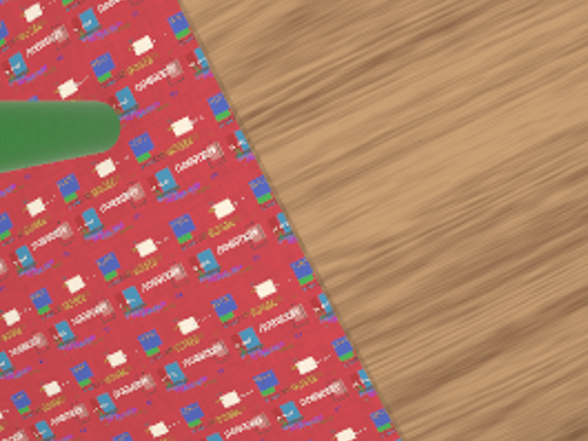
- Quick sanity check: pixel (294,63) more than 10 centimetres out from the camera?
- yes
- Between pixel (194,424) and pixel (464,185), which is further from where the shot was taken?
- pixel (194,424)
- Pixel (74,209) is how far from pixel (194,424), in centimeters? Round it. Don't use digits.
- forty-five centimetres
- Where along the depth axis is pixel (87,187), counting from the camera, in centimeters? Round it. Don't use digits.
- one hundred nineteen centimetres
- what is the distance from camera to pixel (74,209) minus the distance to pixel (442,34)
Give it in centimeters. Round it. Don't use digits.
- ninety-eight centimetres
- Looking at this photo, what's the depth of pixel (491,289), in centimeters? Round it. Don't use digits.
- twenty-four centimetres
